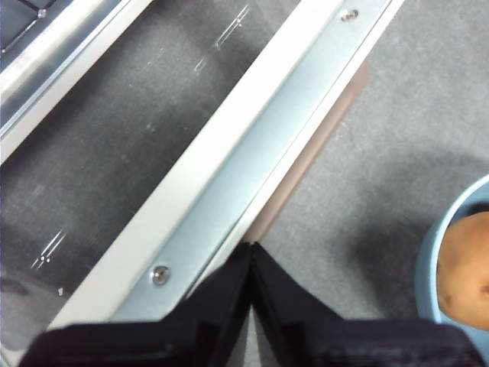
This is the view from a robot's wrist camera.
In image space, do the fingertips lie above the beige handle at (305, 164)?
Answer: no
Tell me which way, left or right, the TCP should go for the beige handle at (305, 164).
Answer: right
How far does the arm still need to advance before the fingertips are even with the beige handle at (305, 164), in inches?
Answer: 1.4
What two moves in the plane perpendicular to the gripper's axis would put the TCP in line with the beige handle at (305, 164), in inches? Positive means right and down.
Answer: [0.9, -1.1]
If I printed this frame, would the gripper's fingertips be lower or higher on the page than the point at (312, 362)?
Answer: higher
